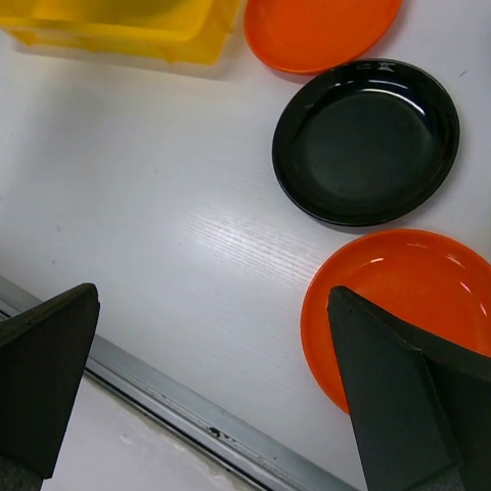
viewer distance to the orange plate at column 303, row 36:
39.3 cm
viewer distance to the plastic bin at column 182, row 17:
46.2 cm
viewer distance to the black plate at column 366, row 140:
34.7 cm
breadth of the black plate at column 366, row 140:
14.9 cm
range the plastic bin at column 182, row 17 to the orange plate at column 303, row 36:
15.5 cm
